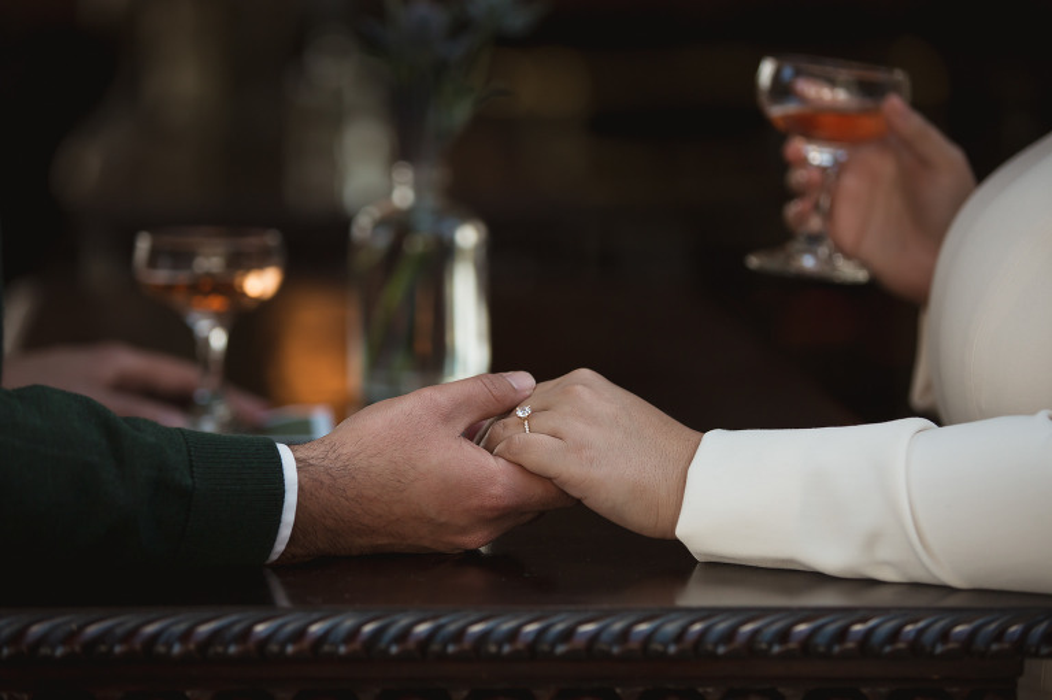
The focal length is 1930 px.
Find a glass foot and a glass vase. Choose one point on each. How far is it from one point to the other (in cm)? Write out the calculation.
Glass foot: at (808, 263), depth ≈ 137.7 cm
Glass vase: at (418, 288), depth ≈ 137.4 cm
Gap in the image plane ≈ 27.9 cm
Depth gap = 137.7 - 137.4 = 0.3 cm
Distance = √(gap in the image plane² + depth gap²) = √(27.9² + 0.3²) = 27.9 cm
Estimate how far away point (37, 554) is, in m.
0.922
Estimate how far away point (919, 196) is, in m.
1.345
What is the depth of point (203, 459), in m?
0.947
